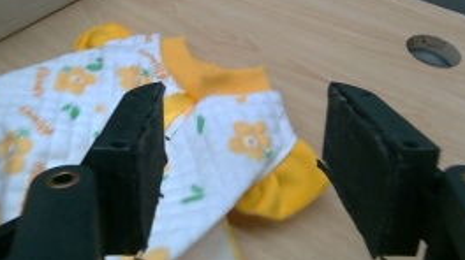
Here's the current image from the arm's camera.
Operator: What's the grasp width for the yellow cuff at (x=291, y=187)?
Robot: I'd estimate 2.7 cm.
